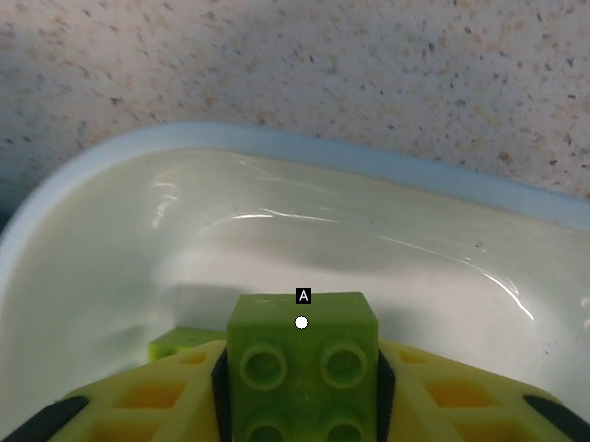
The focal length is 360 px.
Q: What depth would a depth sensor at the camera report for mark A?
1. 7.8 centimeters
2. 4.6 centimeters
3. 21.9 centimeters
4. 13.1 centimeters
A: 1
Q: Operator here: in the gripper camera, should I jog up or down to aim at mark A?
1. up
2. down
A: 1
